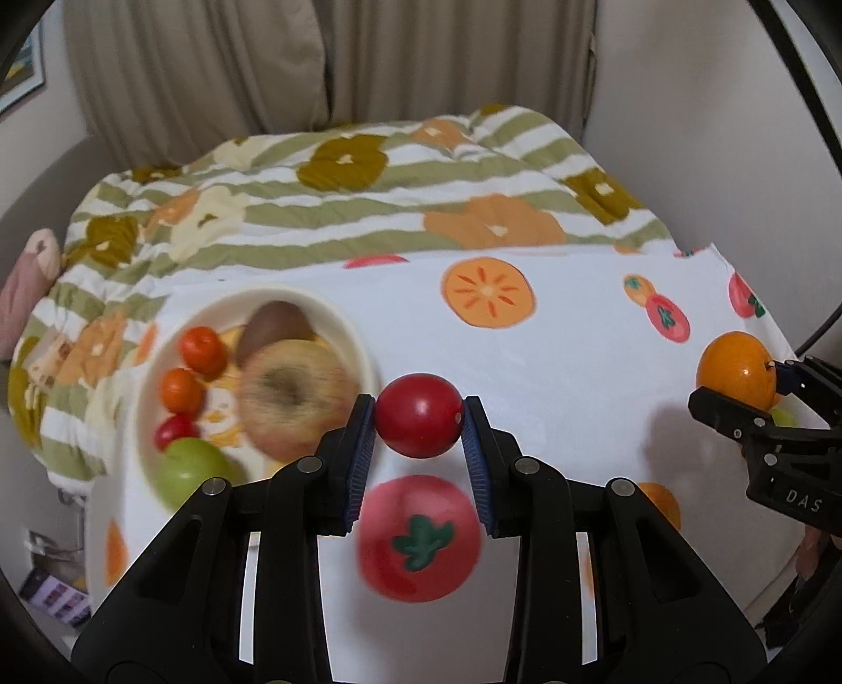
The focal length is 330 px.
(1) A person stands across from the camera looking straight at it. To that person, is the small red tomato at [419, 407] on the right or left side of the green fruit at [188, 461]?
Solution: Left.
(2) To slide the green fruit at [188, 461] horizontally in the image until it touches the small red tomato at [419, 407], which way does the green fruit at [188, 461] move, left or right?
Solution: Right.
